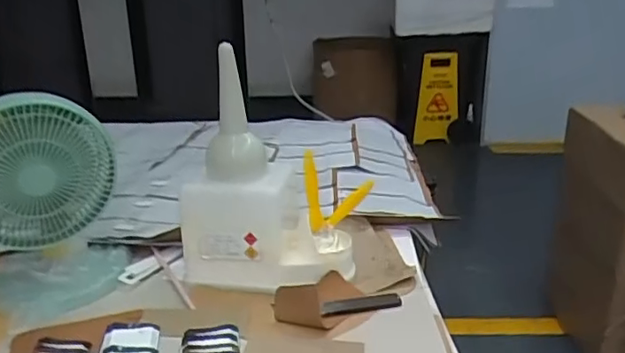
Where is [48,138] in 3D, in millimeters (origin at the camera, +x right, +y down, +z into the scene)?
(-336, -48, 743)

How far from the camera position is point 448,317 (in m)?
1.98

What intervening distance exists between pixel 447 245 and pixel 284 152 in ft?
2.67

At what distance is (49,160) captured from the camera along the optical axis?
0.76 m

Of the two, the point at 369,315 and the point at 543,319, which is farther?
the point at 543,319

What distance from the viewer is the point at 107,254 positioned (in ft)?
2.96

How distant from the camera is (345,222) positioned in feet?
3.19

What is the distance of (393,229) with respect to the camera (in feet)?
3.33

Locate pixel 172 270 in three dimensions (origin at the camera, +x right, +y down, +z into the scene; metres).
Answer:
(-0.217, 0.146, 0.904)

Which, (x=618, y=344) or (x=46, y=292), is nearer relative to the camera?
(x=46, y=292)

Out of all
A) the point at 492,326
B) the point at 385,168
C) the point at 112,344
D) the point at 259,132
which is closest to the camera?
the point at 112,344

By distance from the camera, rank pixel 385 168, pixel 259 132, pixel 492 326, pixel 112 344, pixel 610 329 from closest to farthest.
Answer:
pixel 112 344 < pixel 385 168 < pixel 259 132 < pixel 610 329 < pixel 492 326

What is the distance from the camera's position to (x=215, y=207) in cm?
81.7

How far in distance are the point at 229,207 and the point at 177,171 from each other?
1.378 feet

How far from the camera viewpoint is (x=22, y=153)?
29.23 inches

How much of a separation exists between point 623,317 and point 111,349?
1558 millimetres

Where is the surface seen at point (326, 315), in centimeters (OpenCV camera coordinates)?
(1.9, 18.7, 78.9)

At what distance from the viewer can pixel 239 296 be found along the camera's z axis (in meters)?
0.83

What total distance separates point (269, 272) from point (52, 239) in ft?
0.99

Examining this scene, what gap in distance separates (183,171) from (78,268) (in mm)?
382

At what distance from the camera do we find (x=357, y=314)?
2.593 feet

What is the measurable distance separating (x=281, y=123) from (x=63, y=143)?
814 millimetres
